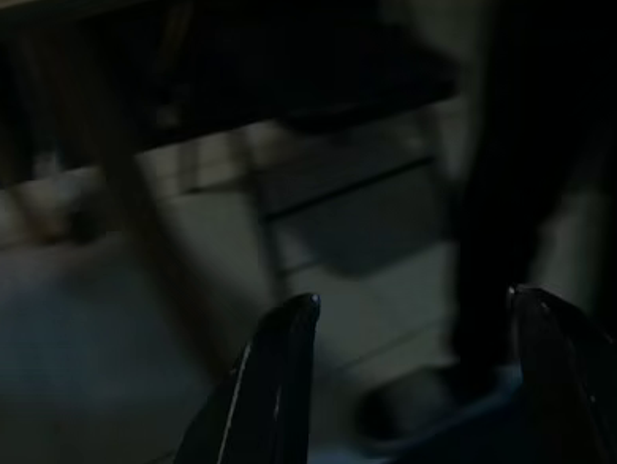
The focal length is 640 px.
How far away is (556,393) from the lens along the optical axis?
8.5cm

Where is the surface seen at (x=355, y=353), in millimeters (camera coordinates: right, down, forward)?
(78, 199, 1069)

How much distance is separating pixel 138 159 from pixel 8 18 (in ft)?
0.701

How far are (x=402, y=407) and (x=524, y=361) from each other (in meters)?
0.937

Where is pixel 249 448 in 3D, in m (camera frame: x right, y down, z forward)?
(-0.007, 0.024, 0.075)

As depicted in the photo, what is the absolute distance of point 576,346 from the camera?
86 mm

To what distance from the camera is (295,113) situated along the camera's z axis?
0.871m

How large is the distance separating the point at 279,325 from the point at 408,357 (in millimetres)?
1008

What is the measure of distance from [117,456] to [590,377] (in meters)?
0.929

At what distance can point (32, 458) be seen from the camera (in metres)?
0.913

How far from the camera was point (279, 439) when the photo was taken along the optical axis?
0.251ft

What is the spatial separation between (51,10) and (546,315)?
0.369 meters

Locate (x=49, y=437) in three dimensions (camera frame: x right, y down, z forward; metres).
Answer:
(-0.351, 0.280, 0.930)

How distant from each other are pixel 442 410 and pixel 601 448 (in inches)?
38.03

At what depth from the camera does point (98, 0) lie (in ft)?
1.309

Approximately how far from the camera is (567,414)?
0.265ft

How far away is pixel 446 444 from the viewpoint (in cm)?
94.6

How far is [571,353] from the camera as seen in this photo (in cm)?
8.5
